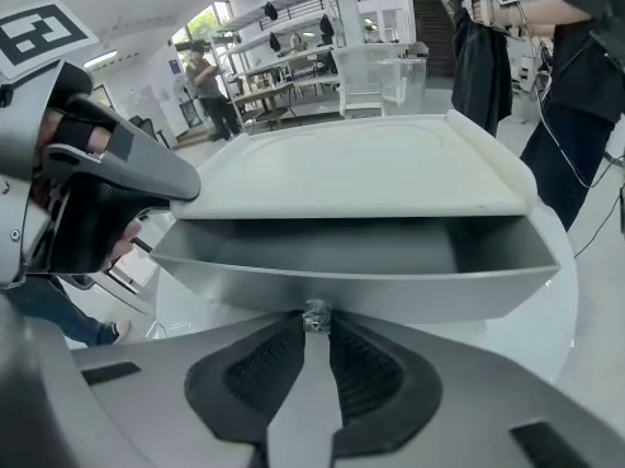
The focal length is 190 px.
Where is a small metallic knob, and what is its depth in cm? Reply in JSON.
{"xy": [317, 318], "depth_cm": 8.3}
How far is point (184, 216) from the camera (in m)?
0.130
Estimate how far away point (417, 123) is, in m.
0.161
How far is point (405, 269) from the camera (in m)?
0.121
